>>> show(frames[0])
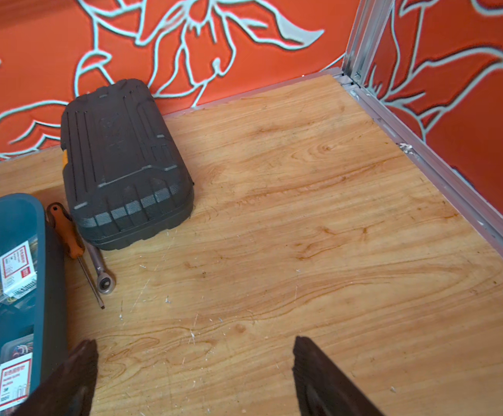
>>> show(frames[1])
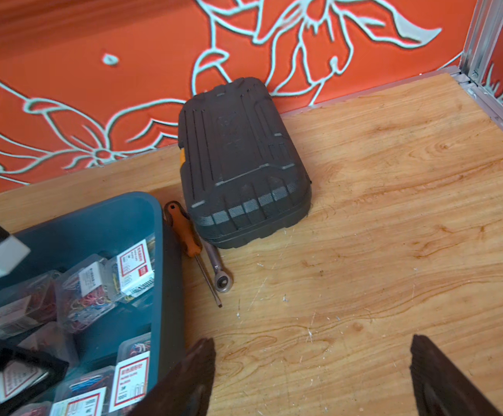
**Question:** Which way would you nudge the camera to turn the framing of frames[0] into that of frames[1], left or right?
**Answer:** left

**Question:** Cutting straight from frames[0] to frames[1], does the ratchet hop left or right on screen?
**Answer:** right

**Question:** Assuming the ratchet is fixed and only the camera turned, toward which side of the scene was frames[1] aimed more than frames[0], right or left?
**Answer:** left

